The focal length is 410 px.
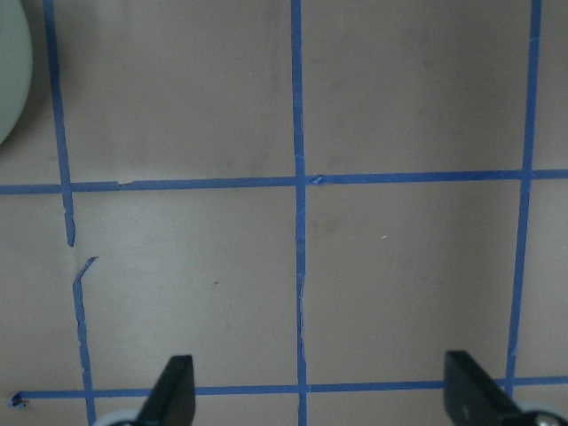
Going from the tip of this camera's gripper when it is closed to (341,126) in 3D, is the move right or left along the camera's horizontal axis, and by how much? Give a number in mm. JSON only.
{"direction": "right", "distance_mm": 45}

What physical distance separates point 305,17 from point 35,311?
1.404 feet

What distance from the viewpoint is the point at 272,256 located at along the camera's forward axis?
44.9 cm

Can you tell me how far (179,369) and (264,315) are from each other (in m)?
0.334

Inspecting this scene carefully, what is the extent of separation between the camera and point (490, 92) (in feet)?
1.378

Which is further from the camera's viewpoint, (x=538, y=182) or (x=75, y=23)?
(x=538, y=182)

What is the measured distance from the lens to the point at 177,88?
41.7 cm

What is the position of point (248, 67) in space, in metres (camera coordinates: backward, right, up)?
(-0.414, -0.038, 0.146)

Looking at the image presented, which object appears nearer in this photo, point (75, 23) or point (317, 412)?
point (75, 23)

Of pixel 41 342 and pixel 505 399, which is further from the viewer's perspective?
pixel 41 342

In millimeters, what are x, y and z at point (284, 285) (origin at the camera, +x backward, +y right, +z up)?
(-455, -2, -80)

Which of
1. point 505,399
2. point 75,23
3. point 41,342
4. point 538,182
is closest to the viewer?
point 505,399

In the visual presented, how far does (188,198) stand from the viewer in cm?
43.7

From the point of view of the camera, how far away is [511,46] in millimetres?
412

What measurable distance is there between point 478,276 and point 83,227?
432mm

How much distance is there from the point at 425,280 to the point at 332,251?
109 mm

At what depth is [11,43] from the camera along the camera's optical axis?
37.7 cm

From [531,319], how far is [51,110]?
563 millimetres

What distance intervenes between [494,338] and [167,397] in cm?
45.2

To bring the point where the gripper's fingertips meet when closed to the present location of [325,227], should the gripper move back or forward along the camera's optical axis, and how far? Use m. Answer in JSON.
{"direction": "forward", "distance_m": 0.284}

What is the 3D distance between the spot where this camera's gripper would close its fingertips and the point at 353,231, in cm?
29.4

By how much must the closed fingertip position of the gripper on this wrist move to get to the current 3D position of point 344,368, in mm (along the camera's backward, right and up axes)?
(-313, 56, -121)

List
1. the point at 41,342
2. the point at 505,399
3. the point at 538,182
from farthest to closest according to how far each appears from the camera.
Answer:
the point at 41,342, the point at 538,182, the point at 505,399

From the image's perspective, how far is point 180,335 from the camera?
18.30 inches

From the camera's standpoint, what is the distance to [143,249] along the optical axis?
446mm

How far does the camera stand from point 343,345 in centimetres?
46.8

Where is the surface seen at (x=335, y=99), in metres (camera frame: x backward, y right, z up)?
(-0.419, 0.050, 0.115)
